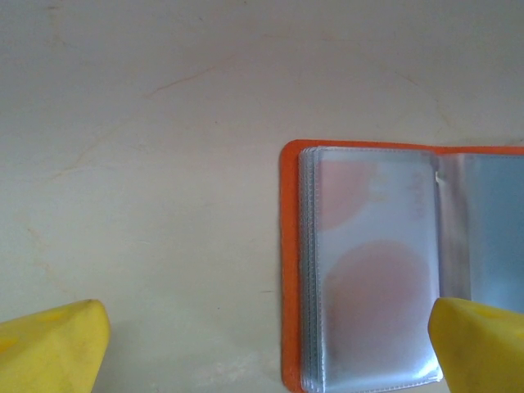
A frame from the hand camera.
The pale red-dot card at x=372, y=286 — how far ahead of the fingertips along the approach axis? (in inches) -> 1.2
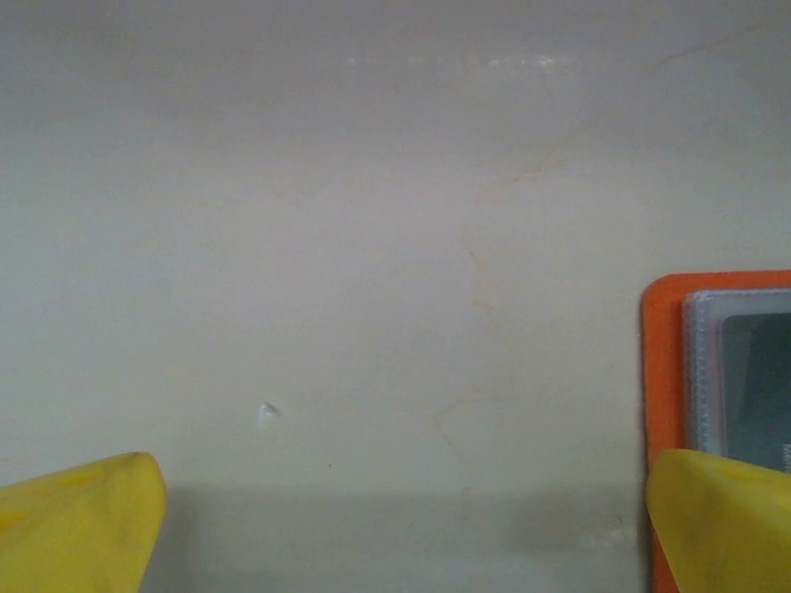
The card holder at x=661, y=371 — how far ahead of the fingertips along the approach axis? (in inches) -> 1.0
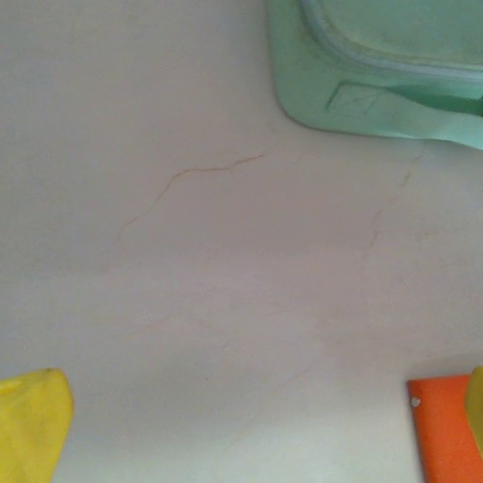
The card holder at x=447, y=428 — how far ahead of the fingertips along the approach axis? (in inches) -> 4.5
